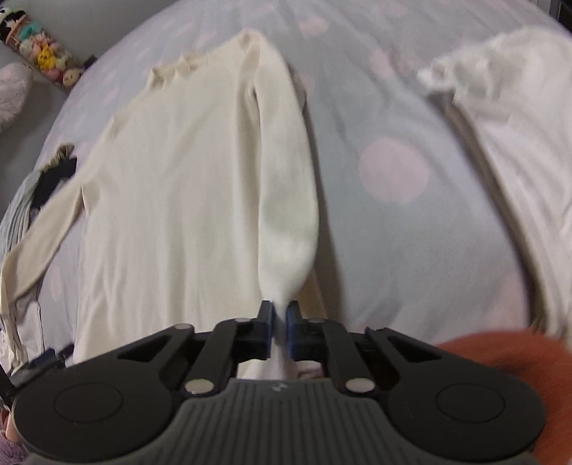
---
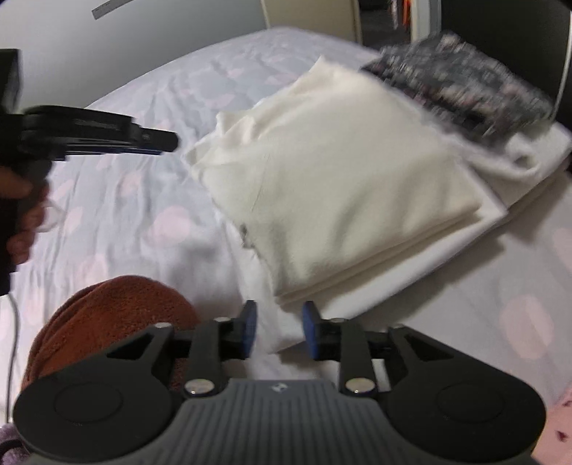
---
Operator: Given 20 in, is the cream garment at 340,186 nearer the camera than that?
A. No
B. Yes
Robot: B
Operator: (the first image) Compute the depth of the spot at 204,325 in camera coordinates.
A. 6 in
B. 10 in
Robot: B
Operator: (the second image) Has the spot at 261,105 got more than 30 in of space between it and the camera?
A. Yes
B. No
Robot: B
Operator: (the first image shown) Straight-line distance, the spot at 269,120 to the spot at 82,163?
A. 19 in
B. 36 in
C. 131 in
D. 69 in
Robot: A
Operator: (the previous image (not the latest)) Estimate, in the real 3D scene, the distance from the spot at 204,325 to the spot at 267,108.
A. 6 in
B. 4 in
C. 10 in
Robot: C
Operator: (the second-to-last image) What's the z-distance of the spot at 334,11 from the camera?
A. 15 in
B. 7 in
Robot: A
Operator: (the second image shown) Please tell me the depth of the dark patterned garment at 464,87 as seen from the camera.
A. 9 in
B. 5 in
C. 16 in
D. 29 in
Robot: A
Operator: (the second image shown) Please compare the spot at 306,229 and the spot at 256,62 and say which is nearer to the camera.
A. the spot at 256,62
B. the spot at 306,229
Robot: B
